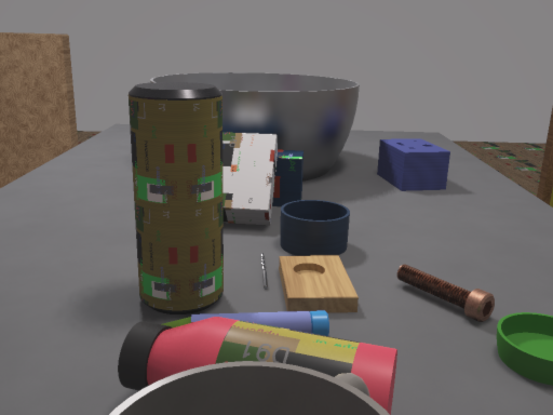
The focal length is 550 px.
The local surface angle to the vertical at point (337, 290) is 90 degrees.
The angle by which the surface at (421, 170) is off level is 90 degrees.
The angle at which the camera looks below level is 18 degrees.
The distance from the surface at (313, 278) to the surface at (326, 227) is 0.063 meters.
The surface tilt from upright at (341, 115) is 8 degrees.
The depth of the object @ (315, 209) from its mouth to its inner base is 0.027 meters.
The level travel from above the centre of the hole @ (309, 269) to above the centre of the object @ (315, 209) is 0.072 meters.
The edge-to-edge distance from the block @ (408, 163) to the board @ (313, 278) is 0.232 meters.
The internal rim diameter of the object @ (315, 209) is 0.051 meters.
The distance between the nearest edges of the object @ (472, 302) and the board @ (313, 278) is 0.035 meters.
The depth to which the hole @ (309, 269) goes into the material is 0.006 meters.
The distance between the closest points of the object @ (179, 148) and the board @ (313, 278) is 0.039 meters.
